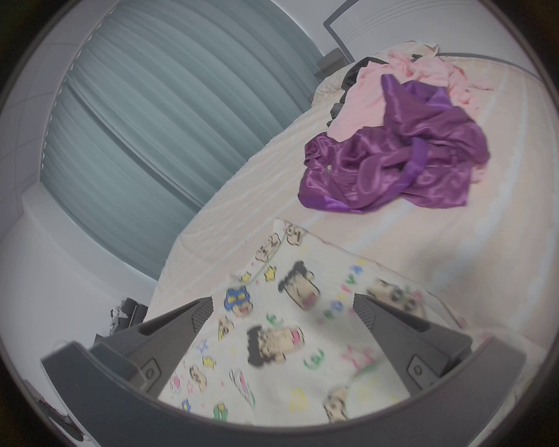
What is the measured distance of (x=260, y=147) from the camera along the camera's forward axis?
1.18 meters

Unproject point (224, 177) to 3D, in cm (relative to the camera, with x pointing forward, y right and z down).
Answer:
(126.5, -48.2, -42.4)

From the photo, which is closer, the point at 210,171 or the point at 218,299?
the point at 218,299

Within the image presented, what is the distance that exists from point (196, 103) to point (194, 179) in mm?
647

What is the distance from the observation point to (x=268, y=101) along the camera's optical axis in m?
0.99

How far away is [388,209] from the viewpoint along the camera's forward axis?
0.14 m

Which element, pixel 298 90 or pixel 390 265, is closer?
pixel 390 265

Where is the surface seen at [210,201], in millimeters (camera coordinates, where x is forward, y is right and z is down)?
(978, -468, -161)

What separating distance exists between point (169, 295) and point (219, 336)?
1.493 ft

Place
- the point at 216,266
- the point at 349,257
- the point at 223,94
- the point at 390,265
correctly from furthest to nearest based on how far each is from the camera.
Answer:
the point at 223,94 > the point at 216,266 > the point at 349,257 > the point at 390,265

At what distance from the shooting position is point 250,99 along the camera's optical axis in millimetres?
960

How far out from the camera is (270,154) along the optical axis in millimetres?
640

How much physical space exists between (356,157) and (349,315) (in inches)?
7.27

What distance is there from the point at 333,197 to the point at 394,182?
7.9cm

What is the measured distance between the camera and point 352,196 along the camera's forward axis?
6.35 inches

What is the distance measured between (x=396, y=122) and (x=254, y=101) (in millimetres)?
1254

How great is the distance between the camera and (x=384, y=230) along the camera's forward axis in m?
0.13

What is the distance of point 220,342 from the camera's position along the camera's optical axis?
0.17 metres

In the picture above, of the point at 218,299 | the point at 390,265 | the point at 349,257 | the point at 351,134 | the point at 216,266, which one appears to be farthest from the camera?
the point at 216,266

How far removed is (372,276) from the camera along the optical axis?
11.7 cm

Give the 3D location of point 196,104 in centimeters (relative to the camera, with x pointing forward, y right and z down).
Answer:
(89.2, -64.8, -94.3)

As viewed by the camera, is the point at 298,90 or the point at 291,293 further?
the point at 298,90

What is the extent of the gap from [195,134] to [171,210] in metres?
0.79
